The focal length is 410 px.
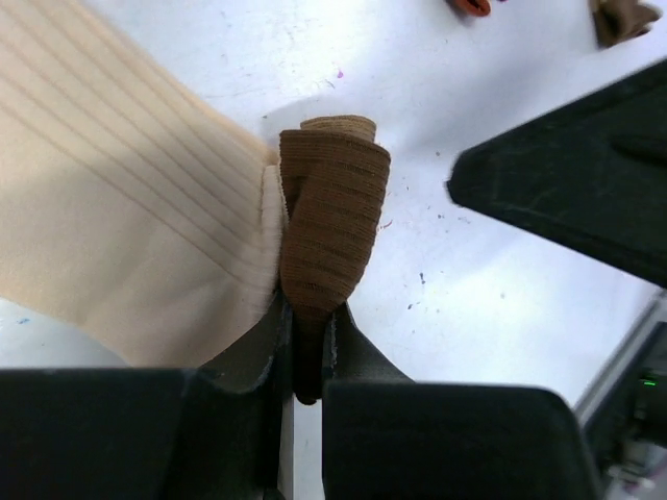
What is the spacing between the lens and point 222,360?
84 mm

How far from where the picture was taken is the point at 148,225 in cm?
12.8

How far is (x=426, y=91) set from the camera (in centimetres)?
19.7

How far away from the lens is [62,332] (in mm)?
117

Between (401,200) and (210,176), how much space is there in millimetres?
92

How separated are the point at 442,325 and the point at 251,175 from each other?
0.430 feet

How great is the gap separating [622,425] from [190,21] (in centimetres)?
44.3

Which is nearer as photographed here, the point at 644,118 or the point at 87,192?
the point at 644,118

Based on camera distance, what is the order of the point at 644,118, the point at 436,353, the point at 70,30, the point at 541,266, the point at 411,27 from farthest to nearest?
1. the point at 541,266
2. the point at 436,353
3. the point at 411,27
4. the point at 70,30
5. the point at 644,118

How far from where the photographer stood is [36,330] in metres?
0.113

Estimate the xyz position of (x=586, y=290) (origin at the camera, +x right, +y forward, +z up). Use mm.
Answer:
(201, 319, -30)

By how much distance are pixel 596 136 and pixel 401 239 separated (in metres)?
0.114

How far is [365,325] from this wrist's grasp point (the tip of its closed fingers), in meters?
0.044

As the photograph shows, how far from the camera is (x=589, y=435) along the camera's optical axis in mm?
322

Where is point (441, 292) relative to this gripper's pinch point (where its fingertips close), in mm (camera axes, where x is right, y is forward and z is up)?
(63, 65, -3)

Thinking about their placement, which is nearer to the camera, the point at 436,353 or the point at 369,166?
the point at 369,166

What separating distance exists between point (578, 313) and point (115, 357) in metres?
0.321

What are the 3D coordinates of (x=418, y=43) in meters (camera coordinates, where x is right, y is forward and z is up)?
(0.041, 0.192, 0.099)

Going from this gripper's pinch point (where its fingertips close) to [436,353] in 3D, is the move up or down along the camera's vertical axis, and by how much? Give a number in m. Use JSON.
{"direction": "down", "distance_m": 0.036}

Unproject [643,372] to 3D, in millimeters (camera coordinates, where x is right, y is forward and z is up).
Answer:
(292, 378, -112)

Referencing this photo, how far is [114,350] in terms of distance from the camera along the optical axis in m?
0.125

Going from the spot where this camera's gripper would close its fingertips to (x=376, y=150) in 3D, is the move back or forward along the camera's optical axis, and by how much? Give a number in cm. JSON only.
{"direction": "back", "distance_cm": 2.5}

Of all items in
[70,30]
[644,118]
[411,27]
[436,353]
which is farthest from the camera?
[436,353]

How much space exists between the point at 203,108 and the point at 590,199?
11.6 cm

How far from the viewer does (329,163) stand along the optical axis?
126 millimetres

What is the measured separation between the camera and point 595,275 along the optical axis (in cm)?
32.8

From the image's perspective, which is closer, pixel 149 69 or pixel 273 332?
pixel 273 332
